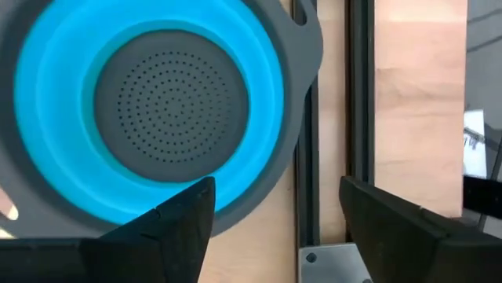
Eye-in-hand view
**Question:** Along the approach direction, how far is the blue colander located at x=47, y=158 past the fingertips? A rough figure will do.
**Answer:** ~7 centimeters.

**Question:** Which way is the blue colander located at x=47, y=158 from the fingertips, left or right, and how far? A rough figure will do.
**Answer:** Left 16 centimeters.

